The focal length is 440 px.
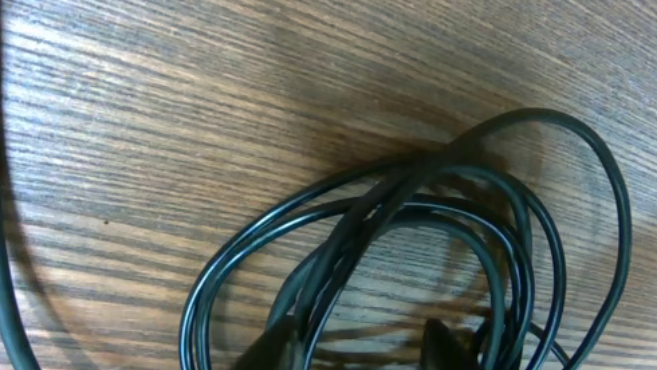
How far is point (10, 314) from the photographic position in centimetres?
10.6

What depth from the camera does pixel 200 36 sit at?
0.095 metres

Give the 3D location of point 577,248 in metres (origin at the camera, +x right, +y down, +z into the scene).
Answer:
(0.089, 0.023, 0.148)

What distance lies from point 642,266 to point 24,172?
0.203m

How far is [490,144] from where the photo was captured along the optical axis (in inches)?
4.81

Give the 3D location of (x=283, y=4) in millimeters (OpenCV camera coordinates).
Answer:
(-10, -39, 96)

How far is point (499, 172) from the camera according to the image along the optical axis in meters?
0.119

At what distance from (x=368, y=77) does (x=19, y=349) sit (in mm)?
106

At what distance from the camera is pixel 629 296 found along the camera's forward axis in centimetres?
16.7

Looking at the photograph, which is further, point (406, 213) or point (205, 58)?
point (406, 213)

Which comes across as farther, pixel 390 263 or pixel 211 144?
pixel 390 263

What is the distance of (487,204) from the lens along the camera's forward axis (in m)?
0.129

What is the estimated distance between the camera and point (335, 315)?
0.132m

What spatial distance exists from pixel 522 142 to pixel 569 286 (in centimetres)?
6.7

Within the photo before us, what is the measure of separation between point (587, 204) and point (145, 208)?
136 mm

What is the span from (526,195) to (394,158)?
44mm

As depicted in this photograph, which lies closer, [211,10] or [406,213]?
[211,10]

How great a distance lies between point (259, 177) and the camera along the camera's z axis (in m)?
0.110

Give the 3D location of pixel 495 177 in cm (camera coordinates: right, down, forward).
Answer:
(4.7, -0.2, 11.9)

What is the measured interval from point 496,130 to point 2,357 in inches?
5.51

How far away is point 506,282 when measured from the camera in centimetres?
14.2
